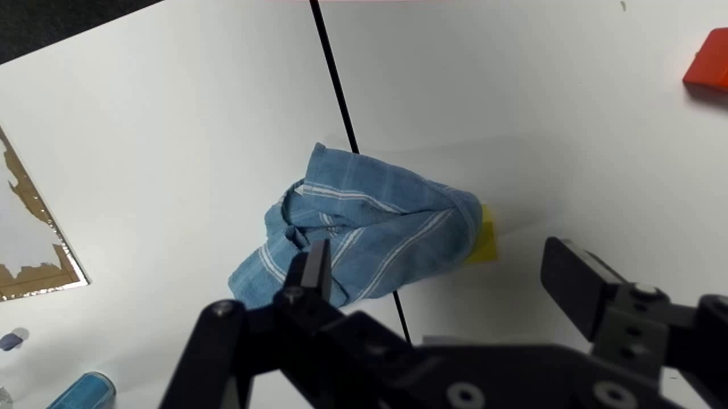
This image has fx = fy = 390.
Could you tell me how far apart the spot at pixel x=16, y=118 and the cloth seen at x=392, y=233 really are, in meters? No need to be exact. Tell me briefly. Between the spot at pixel x=16, y=118 and the cloth seen at x=392, y=233, the distance is 0.54 m.
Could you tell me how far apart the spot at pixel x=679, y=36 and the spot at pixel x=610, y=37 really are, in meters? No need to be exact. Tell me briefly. Between the spot at pixel x=679, y=36 and the spot at pixel x=610, y=37, the distance is 0.06 m.
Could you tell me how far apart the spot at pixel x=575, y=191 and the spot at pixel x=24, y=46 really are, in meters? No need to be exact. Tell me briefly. Between the spot at pixel x=575, y=191 and the spot at pixel x=24, y=46, the distance is 1.72 m.
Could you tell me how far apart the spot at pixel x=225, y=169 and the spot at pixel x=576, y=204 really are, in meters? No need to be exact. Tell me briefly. Between the spot at pixel x=225, y=169 and the spot at pixel x=576, y=204, the distance is 0.43 m.
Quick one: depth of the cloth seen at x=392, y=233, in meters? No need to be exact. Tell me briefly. Measured from the camera, the cloth seen at x=392, y=233 is 0.43 m away.
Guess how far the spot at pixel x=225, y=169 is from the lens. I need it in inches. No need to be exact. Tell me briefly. The range from the camera to the spot at pixel x=225, y=169 is 20 in.
